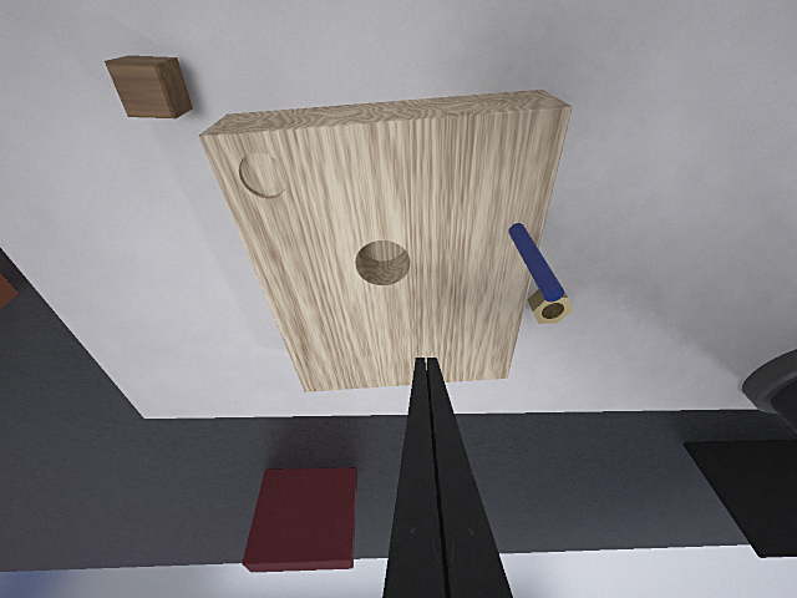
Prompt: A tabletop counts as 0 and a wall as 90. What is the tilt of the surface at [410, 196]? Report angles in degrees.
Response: 0

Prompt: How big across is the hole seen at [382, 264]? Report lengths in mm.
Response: 31

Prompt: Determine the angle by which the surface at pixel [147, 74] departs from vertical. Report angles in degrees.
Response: 90

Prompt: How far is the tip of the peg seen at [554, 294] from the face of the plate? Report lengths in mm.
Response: 52

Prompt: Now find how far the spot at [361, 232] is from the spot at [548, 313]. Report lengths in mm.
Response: 164

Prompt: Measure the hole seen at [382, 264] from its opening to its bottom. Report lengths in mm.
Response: 25

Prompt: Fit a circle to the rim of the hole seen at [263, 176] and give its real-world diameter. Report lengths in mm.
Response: 21

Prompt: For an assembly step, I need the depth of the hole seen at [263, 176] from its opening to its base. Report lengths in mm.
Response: 4

